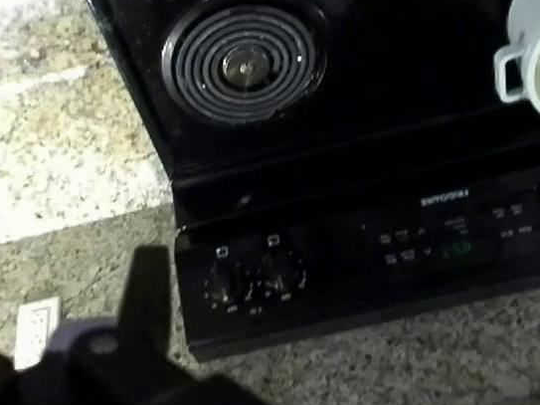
The black stove @ 389,43 — depth? Round it. Reply in plain English. About 97 centimeters.
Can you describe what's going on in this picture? A kitchen appliance with a coil burner, two knobs and a small green display is seen at a tilted angle, with speckled surfaces around it. Part of a pale cup or pot with a handle shows at the right edge. Dark gripper parts are blurred in the lower left corner.
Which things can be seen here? A black stove with a coil burner and knobs, a pale cup or pot with a handle, a white outlet plate, speckled stone surfaces and part of a dark gripper.
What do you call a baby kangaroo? A joey
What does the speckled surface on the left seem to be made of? Granite or similar stone
